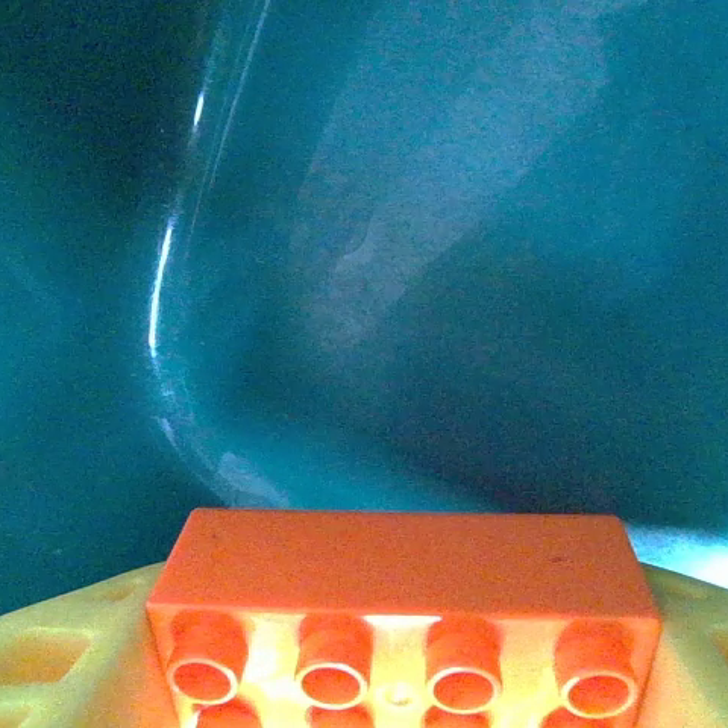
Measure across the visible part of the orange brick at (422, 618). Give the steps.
Actual size ~ 6.3 cm
Endpoints: (150, 618), (658, 618)
Apparent size = 658 - 150 = 508 px
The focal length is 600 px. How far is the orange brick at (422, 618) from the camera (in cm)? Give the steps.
Depth = focal length * actual size / apparent size = 600 * 6.3 / 508 = 7.4 cm
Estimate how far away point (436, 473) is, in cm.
11.4
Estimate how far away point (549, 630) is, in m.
0.072
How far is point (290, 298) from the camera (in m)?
0.111
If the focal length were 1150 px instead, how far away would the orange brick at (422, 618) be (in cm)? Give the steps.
Depth = focal length * actual size / apparent size = 1150 * 6.3 / 508 = 14.3 cm
